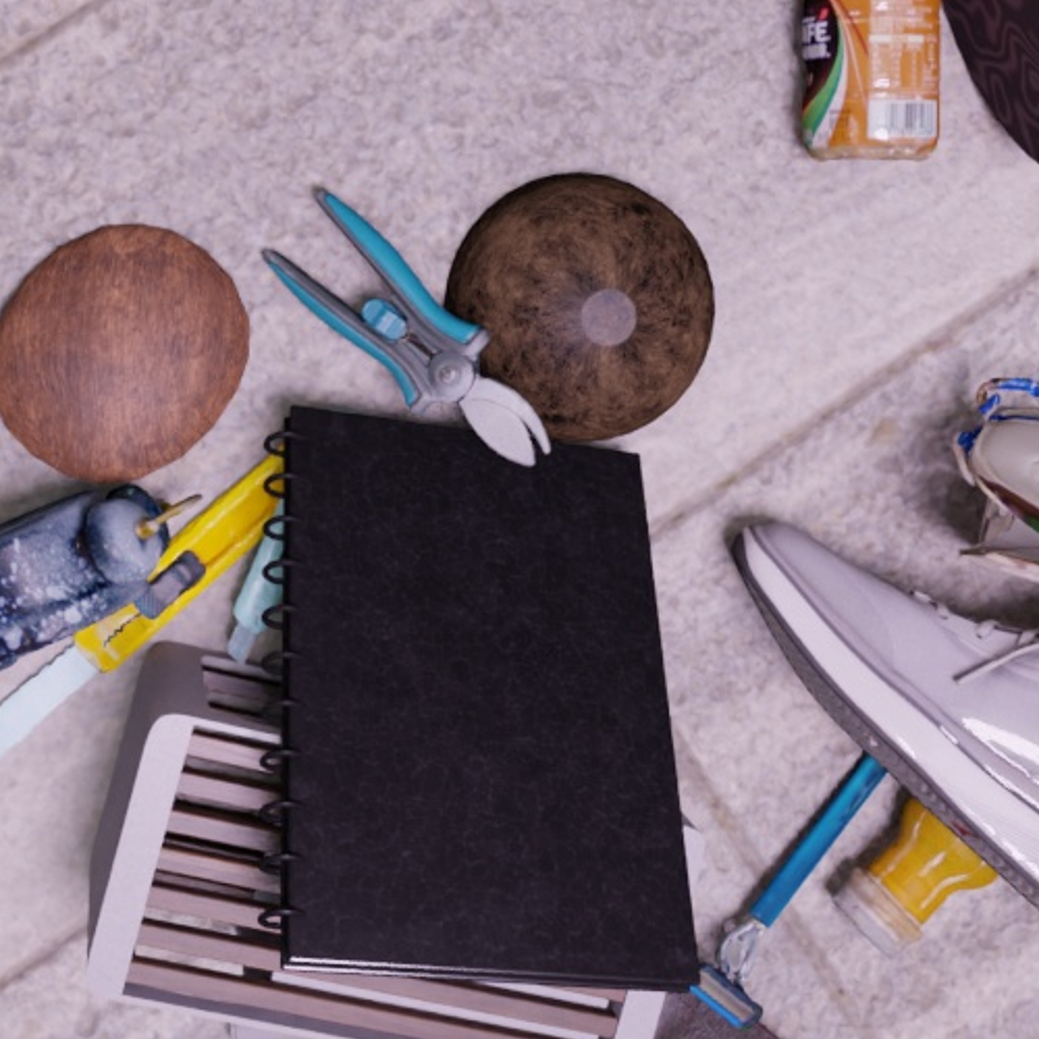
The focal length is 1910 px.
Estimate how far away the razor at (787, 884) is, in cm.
87.9
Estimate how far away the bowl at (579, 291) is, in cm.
82.9
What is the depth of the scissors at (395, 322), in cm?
81.4
